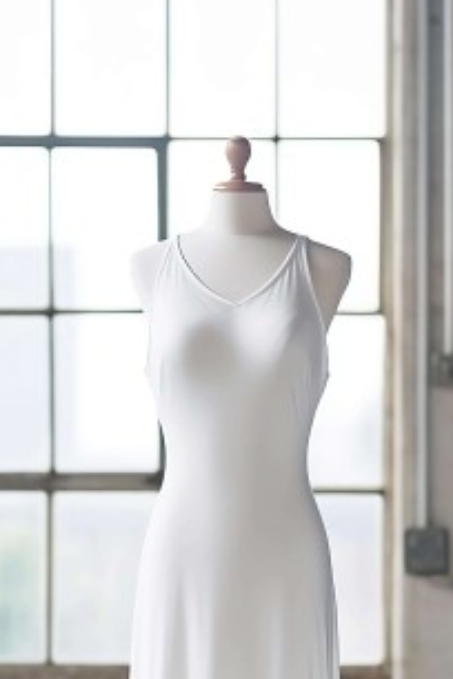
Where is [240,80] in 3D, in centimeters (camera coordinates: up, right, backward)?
(74, 4, -806)

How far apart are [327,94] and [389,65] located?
196mm

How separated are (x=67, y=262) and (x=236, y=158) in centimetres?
300

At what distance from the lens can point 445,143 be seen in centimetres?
795

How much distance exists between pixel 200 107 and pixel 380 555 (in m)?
1.39

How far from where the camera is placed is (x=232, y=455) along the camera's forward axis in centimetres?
482

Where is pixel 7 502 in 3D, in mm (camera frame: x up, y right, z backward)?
(-463, -622, -7908)

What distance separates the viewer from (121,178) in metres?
8.03

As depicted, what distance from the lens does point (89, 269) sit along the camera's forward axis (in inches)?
315

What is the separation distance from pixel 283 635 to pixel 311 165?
11.3 feet

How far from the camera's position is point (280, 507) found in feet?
15.8

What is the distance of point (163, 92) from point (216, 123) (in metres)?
0.18

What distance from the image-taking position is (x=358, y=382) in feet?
26.2

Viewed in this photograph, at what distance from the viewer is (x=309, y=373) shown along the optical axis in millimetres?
4948

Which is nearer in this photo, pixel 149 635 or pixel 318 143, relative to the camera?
pixel 149 635

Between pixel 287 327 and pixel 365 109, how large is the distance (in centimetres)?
323

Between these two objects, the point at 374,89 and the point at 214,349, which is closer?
the point at 214,349

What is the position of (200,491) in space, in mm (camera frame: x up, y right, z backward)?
(-262, -44, -4806)

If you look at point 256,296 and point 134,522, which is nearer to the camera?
point 256,296

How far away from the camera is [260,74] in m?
8.07

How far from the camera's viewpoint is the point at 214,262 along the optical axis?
497cm
